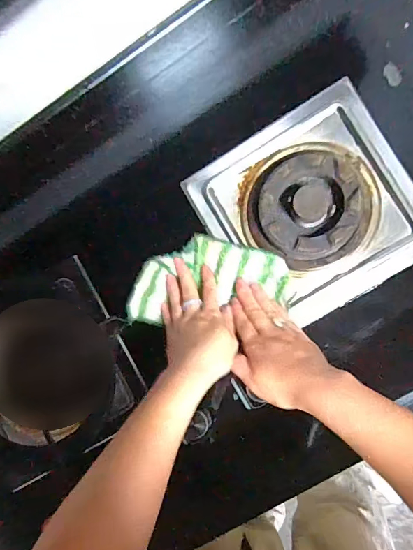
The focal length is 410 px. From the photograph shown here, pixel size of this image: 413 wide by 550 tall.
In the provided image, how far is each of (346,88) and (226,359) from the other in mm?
354

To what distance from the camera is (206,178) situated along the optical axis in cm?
54.5

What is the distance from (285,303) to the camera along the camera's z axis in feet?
1.59

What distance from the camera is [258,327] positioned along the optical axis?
0.45 m

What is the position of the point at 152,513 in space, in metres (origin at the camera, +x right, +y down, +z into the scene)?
(-0.046, 0.204, 0.315)

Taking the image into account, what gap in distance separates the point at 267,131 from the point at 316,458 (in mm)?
416

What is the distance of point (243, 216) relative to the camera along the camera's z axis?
0.53 m

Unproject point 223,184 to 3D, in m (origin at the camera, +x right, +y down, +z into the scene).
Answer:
(0.023, -0.105, 0.542)

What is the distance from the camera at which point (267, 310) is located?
469 millimetres

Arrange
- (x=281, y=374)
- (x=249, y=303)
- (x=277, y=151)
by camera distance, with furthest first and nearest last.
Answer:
(x=277, y=151), (x=249, y=303), (x=281, y=374)

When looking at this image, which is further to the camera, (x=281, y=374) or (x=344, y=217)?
(x=344, y=217)

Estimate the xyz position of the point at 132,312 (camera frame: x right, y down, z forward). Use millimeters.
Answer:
(-93, 51, 520)

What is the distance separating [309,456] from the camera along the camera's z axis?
1.648 ft

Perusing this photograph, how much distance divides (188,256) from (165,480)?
10.68 inches

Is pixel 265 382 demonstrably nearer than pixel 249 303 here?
Yes

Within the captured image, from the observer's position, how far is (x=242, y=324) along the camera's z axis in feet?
1.54

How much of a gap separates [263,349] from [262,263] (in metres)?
0.12

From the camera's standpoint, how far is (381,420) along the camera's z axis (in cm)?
33.4

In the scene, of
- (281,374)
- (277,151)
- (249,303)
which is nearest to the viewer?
(281,374)

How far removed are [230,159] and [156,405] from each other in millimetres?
323

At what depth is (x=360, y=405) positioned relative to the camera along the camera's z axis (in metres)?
0.34

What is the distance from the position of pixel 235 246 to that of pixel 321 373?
0.659 feet

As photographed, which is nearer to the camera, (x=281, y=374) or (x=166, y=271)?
(x=281, y=374)
